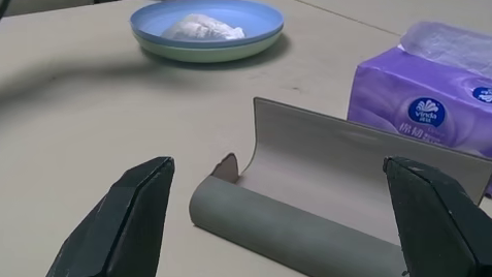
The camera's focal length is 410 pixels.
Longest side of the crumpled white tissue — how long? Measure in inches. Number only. 3.1
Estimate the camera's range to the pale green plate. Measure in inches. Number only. 17.3
